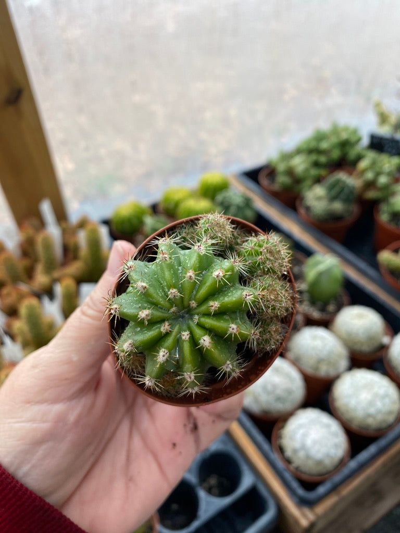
**Question:** More than 5 inches wide: is that true of the plastic nursery pot @ (246, 354)? Return a boolean.
**Answer:** false

**Question:** camera to the plastic nursery pot @ (246, 354) distance pls
**Answer:** around 10.2 inches

